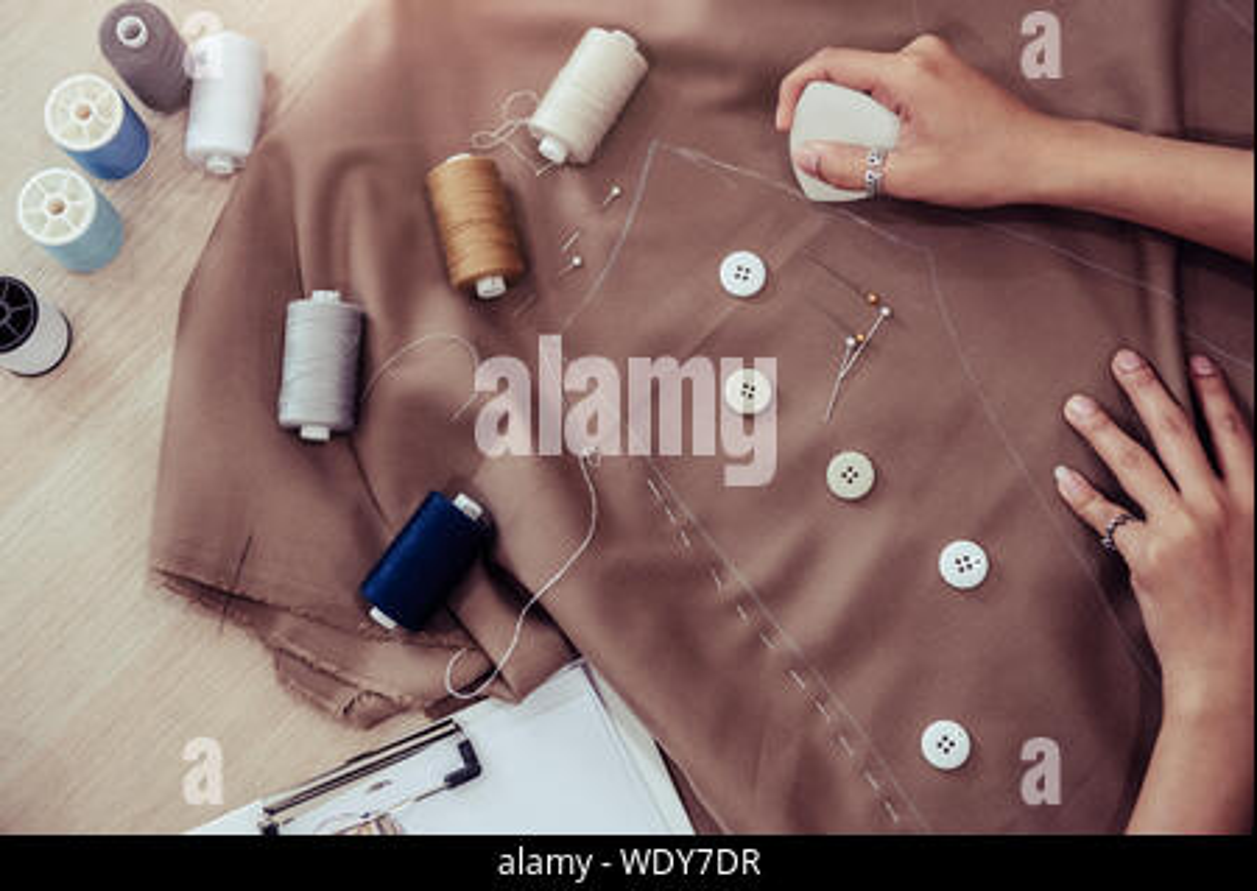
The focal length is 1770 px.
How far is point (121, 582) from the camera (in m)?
0.83
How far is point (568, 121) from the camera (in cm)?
82.2
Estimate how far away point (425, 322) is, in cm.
83.5
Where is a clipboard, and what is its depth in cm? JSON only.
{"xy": [495, 775], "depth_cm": 82.7}
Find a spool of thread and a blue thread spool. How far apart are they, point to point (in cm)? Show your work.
Spool of thread: pixel (319, 367), depth ≈ 81.2 cm
Blue thread spool: pixel (425, 562), depth ≈ 80.5 cm
Gap in the image plane ≈ 10.2 cm
Depth gap = 81.2 - 80.5 = 0.7 cm
Straight-line distance = sqrt(gap in the image plane^2 + depth gap^2) = sqrt(10.2^2 + 0.7^2) = 10.2 cm
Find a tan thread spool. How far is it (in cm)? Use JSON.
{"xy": [476, 224], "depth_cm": 81.4}
